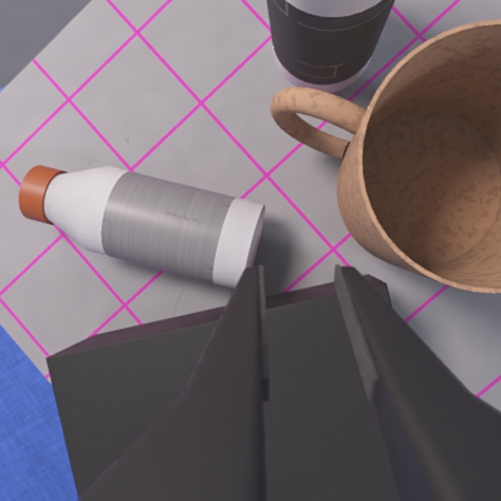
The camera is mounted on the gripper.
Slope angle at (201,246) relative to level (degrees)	12
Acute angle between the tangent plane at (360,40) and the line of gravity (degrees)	0
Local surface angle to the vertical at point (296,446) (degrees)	90
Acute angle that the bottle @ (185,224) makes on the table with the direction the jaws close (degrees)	15
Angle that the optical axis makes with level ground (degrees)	84
